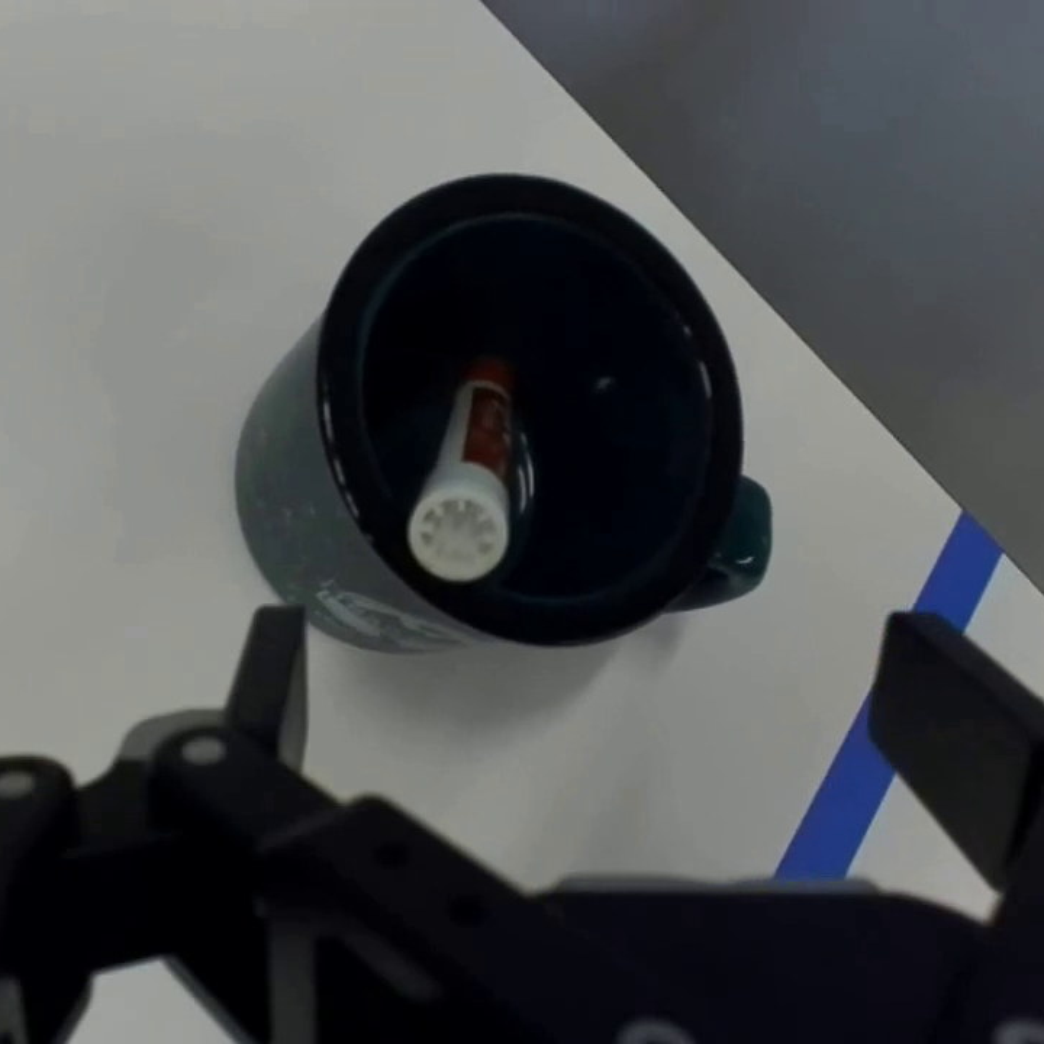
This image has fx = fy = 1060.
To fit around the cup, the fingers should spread 0.125 m.
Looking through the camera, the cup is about 0.248 m away.
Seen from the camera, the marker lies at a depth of 0.197 m.
